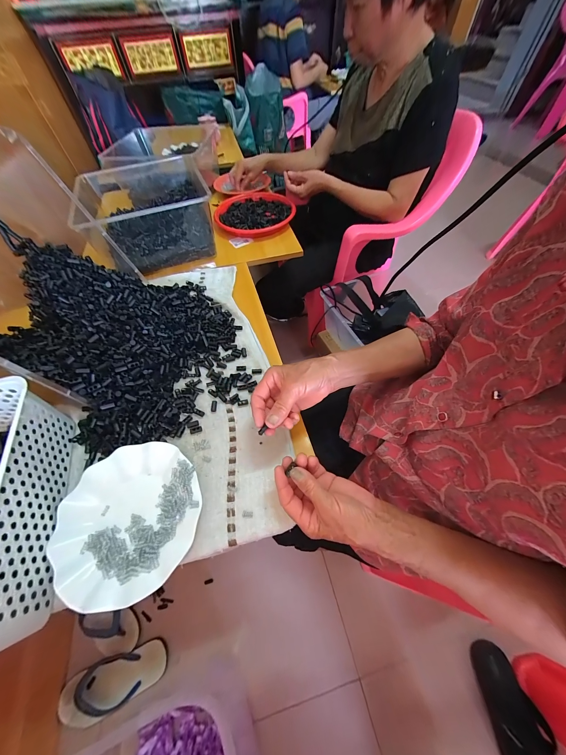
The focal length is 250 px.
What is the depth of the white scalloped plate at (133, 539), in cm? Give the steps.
Edges: (120, 447), (120, 610)
Physical span ~ 22.0 cm
Span in pixels = 610 - 447 = 163 px
Depth = focal length * physical span / span in pixels = 250 * 22.0 / 163 = 33.7 cm
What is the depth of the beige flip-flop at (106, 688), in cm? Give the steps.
Edges: (58, 717), (167, 647)
Physical span ~ 30.6 cm
Span in pixels = sqrt((167 - 58)**2 + (717 - 647)**2) = 130 px
Depth = focal length * physical span / span in pixels = 250 * 30.6 / 130 = 58.8 cm
